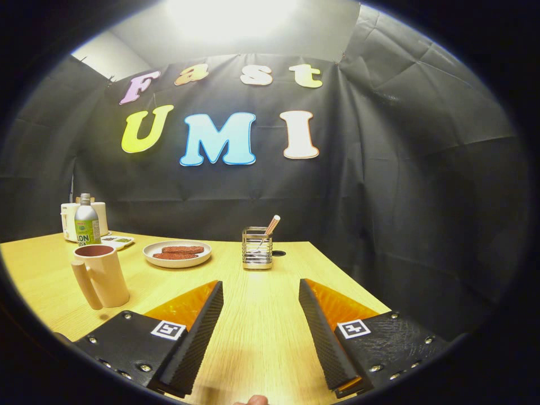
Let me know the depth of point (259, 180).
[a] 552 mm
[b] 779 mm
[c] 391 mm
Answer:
[b]
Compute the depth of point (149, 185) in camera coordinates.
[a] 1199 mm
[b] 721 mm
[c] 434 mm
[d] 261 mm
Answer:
[b]
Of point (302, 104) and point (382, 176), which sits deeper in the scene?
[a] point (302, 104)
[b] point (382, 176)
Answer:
[a]
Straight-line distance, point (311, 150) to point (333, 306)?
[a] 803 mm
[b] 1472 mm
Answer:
[a]
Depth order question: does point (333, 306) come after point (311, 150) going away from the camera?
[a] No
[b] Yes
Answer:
[a]
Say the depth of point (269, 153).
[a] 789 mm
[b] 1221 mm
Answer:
[a]
